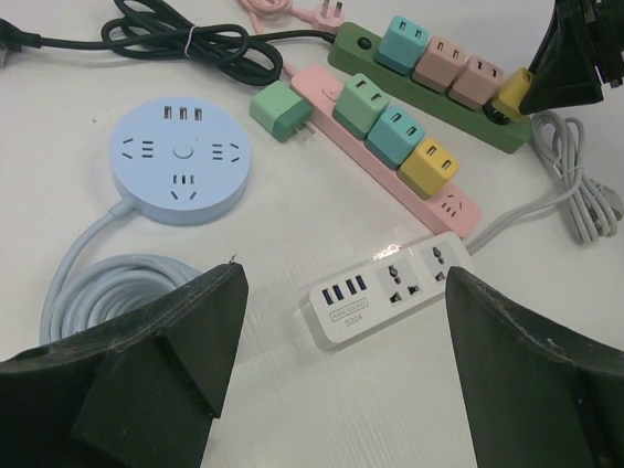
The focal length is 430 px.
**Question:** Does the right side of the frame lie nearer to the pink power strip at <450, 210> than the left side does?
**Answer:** yes

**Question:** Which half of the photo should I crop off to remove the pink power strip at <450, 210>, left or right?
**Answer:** right

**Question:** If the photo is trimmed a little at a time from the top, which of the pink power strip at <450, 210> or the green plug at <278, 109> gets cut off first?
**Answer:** the green plug

